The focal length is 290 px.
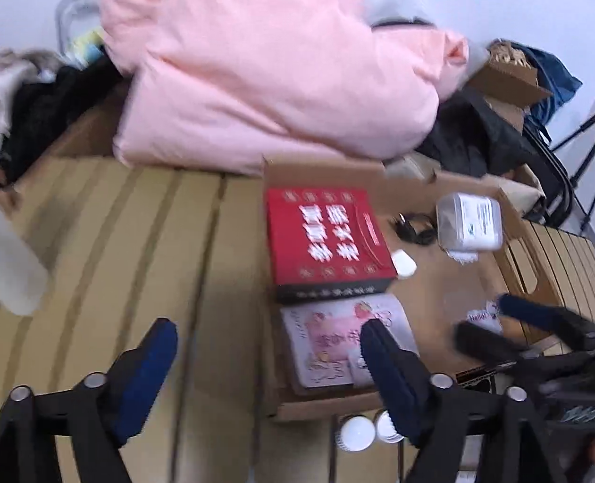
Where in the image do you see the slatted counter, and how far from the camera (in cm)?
(90, 238), 25.1 cm

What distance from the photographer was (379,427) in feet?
0.604

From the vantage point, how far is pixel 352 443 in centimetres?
17.3

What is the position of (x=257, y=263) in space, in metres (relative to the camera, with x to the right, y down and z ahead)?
(-0.037, 0.020, 0.269)

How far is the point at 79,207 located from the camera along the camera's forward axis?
27.2cm

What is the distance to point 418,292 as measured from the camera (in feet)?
0.900

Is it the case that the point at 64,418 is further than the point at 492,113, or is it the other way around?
the point at 492,113

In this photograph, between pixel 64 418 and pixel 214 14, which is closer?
pixel 64 418

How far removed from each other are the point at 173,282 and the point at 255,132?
17.2 centimetres

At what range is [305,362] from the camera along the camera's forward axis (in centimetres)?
19.8

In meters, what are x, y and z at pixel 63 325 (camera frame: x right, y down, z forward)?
(-0.209, 0.077, 0.191)

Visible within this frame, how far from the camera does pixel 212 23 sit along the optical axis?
0.213 metres

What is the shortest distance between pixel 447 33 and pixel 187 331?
0.513 metres

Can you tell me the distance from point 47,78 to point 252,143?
42.8 centimetres

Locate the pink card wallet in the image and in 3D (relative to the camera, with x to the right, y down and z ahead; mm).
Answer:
[330, 341], at (26, 76, 213)

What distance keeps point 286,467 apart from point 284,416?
77mm

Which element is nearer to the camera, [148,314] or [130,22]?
[148,314]

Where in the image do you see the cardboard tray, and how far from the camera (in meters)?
(411, 191), 0.304 meters

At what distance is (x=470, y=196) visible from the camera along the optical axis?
0.294 metres

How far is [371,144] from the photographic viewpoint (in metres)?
0.315
